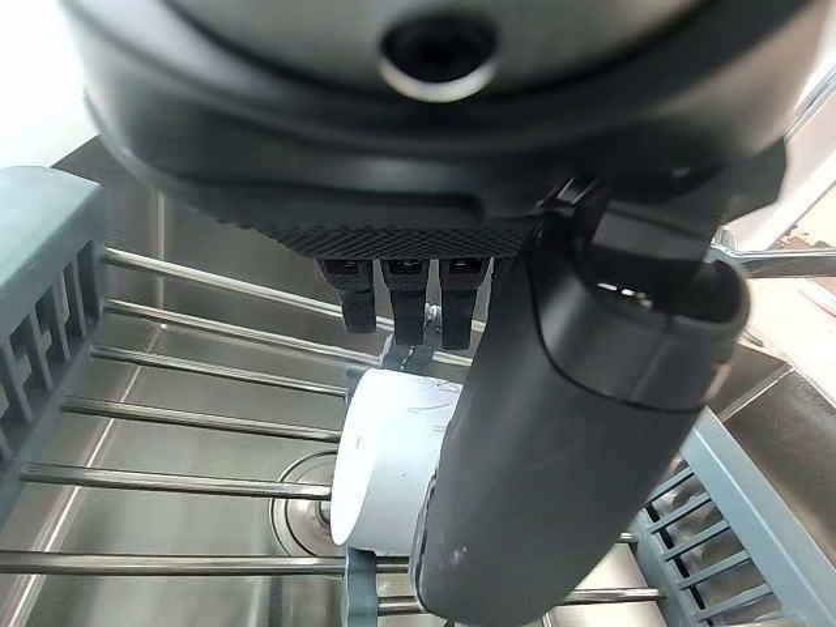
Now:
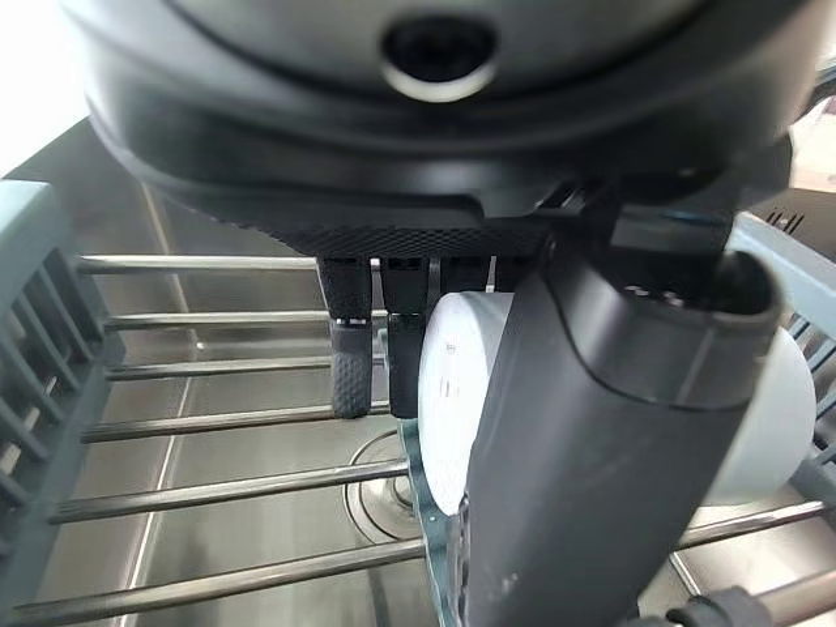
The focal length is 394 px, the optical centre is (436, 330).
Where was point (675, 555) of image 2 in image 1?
[544, 615]
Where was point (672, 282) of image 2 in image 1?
on the gripper
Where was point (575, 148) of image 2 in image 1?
on the gripper
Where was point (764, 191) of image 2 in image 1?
on the gripper
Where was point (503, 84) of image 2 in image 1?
on the gripper
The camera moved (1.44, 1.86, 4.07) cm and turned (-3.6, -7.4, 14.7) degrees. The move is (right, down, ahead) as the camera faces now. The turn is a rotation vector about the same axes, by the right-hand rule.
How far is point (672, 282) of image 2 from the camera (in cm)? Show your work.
Same point in image 1: it moves with the camera, so can't triangulate
Depth ≈ 5.7 cm
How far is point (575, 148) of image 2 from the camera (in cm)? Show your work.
Same point in image 1: it moves with the camera, so can't triangulate
Depth ≈ 5.4 cm
